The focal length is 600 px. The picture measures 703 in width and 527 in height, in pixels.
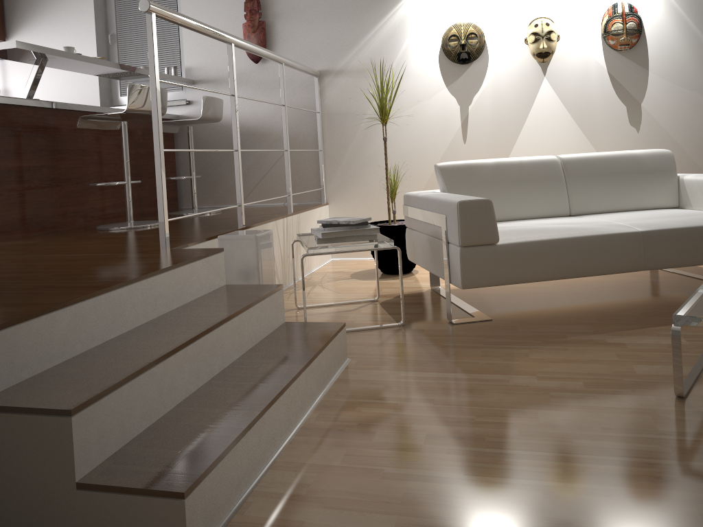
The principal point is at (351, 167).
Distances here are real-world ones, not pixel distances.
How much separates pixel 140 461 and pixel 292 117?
12.0ft

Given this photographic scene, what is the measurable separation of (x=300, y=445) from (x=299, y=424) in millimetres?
120

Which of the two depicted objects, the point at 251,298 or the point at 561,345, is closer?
the point at 251,298

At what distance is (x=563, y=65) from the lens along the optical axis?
4.28 meters

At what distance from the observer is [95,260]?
232 cm

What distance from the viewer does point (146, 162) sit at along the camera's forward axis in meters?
4.59

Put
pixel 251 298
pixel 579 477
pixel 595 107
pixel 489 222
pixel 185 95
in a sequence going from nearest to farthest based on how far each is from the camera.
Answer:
1. pixel 579 477
2. pixel 251 298
3. pixel 489 222
4. pixel 595 107
5. pixel 185 95

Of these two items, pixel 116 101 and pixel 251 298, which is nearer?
pixel 251 298

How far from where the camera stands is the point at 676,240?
2794mm

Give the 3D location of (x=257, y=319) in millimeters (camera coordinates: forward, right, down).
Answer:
(2145, -337, 543)

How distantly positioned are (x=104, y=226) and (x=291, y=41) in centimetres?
206

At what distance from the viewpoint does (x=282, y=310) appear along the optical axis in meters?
2.38

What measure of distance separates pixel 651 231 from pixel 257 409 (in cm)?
207

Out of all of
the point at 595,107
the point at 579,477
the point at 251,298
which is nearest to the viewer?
the point at 579,477

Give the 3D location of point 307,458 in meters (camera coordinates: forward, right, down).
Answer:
(1.59, -0.12, 0.77)

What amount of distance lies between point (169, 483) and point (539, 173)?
2.65 m

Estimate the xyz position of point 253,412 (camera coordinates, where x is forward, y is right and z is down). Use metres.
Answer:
(1.54, -0.25, 0.63)

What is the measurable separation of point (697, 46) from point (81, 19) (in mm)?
4889

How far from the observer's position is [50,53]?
344cm

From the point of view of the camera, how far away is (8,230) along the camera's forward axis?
330cm

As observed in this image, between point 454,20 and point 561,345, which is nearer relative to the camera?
point 561,345

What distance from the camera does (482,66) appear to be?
14.5 ft

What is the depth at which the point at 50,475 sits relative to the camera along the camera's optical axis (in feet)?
4.12
